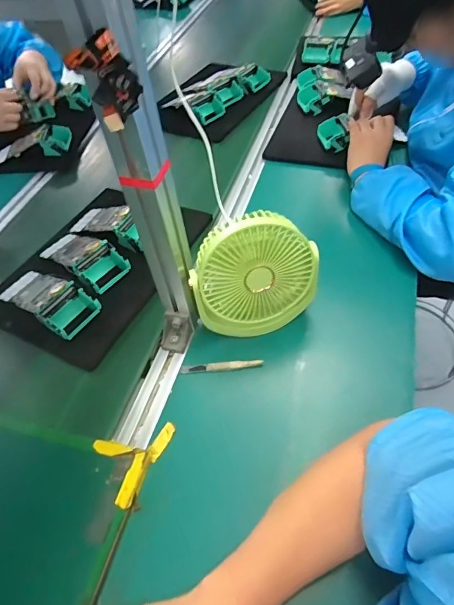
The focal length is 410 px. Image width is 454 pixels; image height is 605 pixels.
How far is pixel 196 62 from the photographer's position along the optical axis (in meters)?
1.461

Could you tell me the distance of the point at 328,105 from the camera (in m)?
0.924

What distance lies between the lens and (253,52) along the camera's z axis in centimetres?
154.0

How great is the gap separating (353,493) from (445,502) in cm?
15.7

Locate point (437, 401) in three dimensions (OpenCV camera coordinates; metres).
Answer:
(0.712, 0.334, 1.387)

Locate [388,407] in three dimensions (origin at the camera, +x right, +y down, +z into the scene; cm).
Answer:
(20.1, 13.0, 50.9)

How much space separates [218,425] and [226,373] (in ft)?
0.222

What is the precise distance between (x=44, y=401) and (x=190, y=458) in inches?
8.37

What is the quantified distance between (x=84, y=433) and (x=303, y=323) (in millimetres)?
329

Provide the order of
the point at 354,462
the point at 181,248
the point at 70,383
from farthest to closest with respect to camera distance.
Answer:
the point at 70,383 → the point at 181,248 → the point at 354,462

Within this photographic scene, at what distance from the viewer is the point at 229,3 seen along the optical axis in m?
2.126

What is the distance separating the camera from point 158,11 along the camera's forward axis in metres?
1.582

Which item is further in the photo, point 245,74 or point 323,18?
point 323,18

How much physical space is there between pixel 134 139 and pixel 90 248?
32.9cm

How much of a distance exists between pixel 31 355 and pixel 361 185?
1.978 feet

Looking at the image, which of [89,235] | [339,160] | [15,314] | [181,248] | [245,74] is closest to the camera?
[181,248]

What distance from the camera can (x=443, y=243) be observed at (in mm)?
576

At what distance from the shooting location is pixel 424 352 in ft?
4.925

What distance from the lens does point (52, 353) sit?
1.967ft

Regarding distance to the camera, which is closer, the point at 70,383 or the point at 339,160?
the point at 70,383

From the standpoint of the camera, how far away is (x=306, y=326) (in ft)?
1.948

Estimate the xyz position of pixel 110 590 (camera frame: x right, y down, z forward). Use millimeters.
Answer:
(-115, 283, 403)

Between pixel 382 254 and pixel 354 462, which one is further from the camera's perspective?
pixel 382 254
